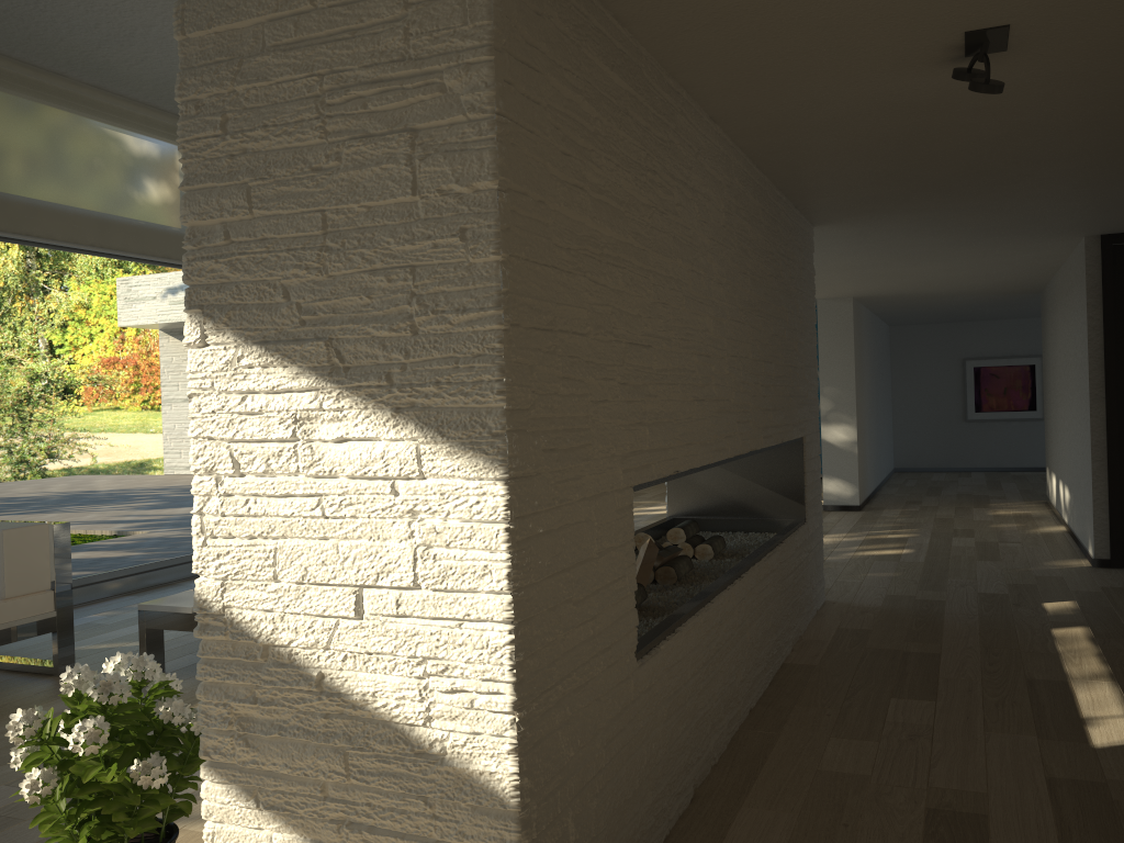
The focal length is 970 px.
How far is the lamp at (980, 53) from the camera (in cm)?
247.4
